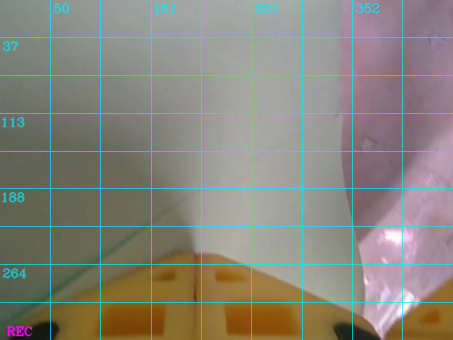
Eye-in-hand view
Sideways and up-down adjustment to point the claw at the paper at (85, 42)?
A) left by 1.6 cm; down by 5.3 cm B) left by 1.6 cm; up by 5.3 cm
B
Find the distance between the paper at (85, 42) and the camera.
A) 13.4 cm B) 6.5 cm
B
